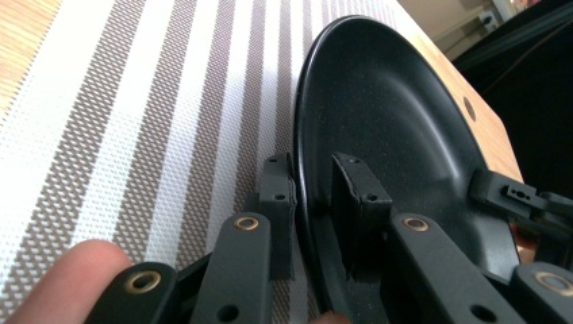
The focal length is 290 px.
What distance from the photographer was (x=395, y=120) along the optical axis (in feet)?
0.69

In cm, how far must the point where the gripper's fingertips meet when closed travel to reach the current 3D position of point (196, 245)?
5.2

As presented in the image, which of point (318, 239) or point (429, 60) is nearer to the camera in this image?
point (318, 239)

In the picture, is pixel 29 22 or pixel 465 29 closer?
pixel 29 22

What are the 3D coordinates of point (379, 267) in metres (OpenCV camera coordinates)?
(0.025, 0.029, 0.080)

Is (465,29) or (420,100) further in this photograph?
(465,29)

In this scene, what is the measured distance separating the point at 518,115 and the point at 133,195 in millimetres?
1681

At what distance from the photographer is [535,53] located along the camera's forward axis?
1279 millimetres

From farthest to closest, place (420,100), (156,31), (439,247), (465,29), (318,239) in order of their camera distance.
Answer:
(465,29) → (420,100) → (156,31) → (318,239) → (439,247)

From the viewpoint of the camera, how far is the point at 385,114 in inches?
8.06

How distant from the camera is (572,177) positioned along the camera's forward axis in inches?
44.25

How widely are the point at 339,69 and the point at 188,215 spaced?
124 millimetres

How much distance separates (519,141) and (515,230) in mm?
1399

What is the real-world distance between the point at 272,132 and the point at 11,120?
0.11 metres

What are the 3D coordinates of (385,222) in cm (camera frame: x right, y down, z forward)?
(2.6, 1.5, 7.6)

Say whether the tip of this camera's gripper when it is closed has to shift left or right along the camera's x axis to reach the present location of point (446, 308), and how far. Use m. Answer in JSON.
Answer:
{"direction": "right", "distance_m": 0.017}

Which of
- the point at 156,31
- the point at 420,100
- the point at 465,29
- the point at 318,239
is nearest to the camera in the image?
the point at 318,239

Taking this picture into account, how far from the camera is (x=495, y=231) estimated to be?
0.21m

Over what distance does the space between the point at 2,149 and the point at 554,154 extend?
5.302 feet

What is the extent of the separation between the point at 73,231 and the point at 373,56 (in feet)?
0.62

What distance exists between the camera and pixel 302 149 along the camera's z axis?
3.71 inches

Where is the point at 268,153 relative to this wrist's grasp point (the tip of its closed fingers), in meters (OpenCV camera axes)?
(-0.019, -0.012, 0.044)

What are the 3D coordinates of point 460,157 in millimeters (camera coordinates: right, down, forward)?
(135, -4, 226)

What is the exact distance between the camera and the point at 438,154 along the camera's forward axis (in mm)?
225

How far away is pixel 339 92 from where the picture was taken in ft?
0.58

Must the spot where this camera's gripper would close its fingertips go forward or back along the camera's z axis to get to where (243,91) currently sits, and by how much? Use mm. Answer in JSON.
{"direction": "forward", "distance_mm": 46}

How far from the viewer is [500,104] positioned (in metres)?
1.42
